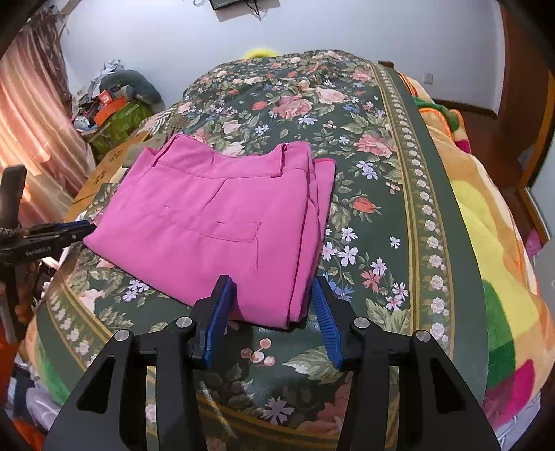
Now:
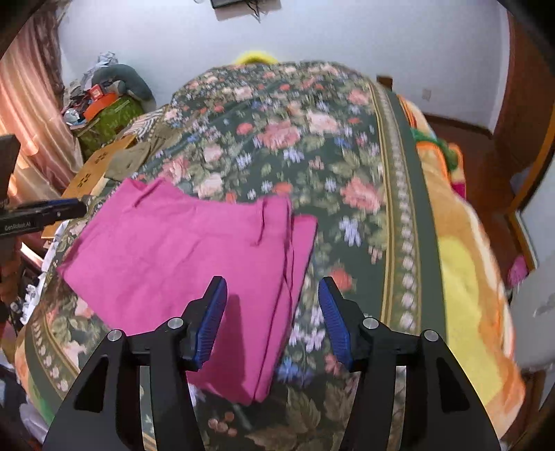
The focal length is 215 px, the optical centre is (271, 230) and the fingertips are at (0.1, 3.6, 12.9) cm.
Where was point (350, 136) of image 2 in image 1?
[357, 103]
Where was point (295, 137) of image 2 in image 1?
[307, 107]
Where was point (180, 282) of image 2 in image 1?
[207, 219]
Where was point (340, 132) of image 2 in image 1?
[348, 101]
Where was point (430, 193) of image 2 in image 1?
[437, 146]
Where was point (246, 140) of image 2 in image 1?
[262, 113]
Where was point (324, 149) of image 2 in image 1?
[335, 112]
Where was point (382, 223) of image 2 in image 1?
[395, 165]
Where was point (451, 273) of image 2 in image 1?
[467, 208]
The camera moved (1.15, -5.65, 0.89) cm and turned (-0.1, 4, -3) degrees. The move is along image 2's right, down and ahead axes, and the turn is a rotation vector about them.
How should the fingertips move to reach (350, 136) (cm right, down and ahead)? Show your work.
In image 1: (357, 103)
Lens distortion: too large to triangulate
Estimated depth ≈ 27.4 cm
Right of the camera ≈ 11.5 cm
Down from the camera ≈ -13.6 cm
Offset = (right, down, depth) - fingertips = (11.5, -13.6, 27.4) - (0.1, 3.6, 12.9) = (11.4, -17.2, 14.5) cm
Would closing now pinch that exact spot? no
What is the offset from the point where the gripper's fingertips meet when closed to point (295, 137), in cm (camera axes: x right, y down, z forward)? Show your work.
In image 1: (307, 107)
Lens distortion: too large to triangulate
Estimated depth ≈ 29.1 cm
Right of the camera ≈ 3.5 cm
Down from the camera ≈ -13.5 cm
Offset = (right, down, depth) - fingertips = (3.5, -13.5, 29.1) - (0.1, 3.6, 12.9) = (3.4, -17.1, 16.2) cm
Would closing now pinch that exact spot? no
